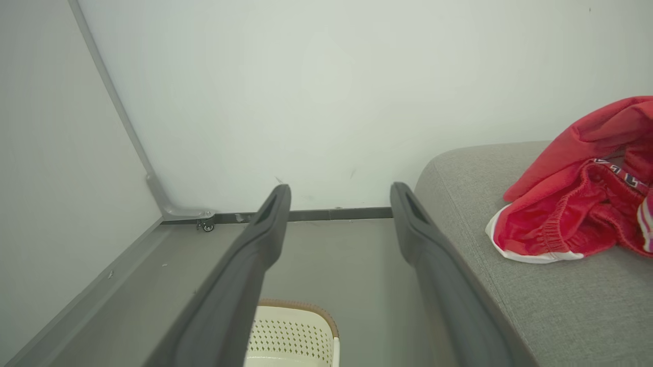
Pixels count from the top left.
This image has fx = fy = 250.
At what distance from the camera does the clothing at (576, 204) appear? About 251 mm.
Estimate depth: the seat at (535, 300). About 246 mm.
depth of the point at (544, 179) About 292 mm.
